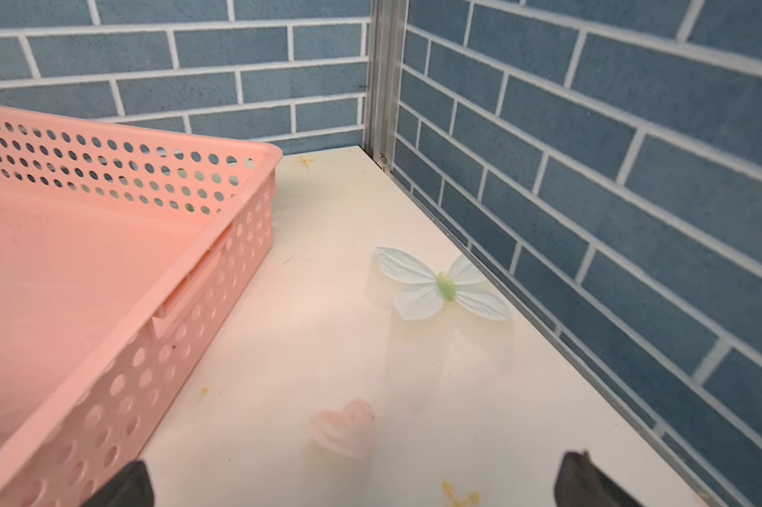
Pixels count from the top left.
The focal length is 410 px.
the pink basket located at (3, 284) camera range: 299mm.
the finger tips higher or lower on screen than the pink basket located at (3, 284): Lower.
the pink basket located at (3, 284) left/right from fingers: Left: 251mm.
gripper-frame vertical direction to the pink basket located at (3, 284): Down.
